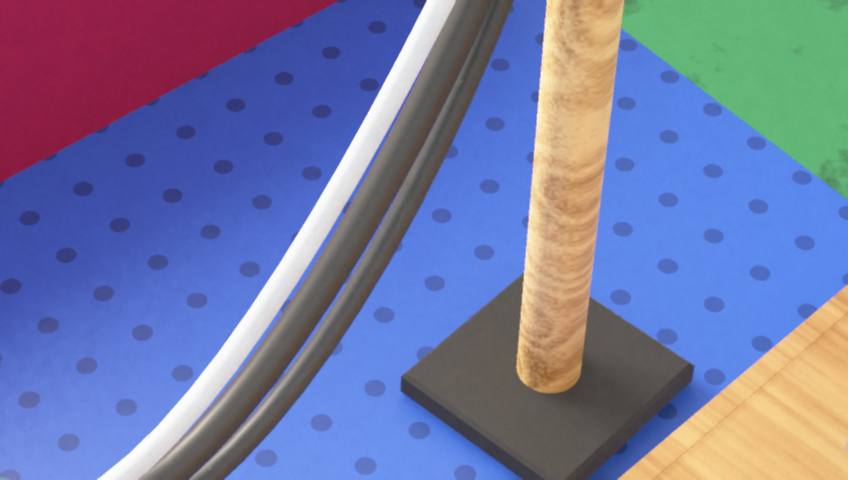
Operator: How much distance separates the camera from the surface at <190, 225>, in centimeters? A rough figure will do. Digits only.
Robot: 111
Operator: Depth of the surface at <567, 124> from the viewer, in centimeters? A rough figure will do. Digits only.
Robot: 90
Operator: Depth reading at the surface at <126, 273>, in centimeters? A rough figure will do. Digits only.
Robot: 109
